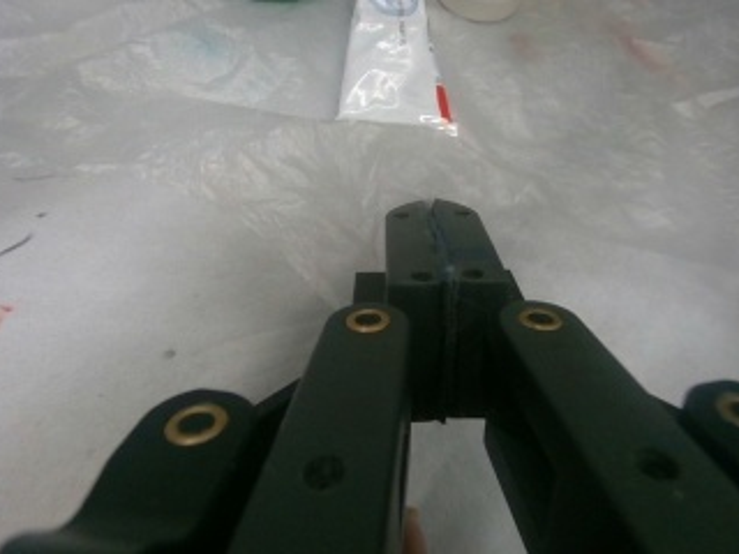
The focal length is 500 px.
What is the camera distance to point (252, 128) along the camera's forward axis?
141mm

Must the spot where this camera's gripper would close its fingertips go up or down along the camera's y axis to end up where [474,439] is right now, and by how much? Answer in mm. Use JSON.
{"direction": "down", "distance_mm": 38}

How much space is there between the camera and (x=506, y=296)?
0.271 feet

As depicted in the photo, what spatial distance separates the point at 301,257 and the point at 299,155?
0.106 feet

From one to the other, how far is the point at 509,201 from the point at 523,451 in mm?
82

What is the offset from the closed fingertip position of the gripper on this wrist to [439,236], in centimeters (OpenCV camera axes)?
(0.3, -0.3, -0.9)

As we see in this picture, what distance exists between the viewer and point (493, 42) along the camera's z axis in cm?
17.1

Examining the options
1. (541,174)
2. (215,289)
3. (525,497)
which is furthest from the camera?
(541,174)

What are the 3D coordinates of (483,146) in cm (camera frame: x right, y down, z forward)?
(3.4, -3.9, 14.6)

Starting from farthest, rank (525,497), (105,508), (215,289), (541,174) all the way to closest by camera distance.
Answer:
1. (541,174)
2. (215,289)
3. (525,497)
4. (105,508)

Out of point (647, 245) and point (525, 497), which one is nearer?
point (525, 497)

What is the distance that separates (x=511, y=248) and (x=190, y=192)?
0.083 meters

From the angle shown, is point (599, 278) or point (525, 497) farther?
point (599, 278)

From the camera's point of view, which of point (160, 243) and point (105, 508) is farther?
point (160, 243)

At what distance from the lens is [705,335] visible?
12.2 cm

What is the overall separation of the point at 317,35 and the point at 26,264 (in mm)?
107

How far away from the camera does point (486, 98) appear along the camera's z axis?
15.7cm

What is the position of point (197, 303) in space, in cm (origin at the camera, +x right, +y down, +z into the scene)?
(-3.8, 0.6, 11.4)

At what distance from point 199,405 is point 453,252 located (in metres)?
0.050

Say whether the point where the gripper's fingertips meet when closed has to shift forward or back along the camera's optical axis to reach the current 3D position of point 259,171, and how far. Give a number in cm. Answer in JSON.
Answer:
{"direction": "forward", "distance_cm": 2.7}

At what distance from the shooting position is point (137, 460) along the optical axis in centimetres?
5.7

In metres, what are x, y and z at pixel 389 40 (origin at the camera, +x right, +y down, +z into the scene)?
(0.006, -0.072, 0.151)

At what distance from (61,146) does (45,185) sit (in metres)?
0.013

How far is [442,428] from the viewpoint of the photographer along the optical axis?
0.337 ft

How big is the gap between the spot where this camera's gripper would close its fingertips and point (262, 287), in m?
0.038

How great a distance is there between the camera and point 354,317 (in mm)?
77

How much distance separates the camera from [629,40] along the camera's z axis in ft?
0.596
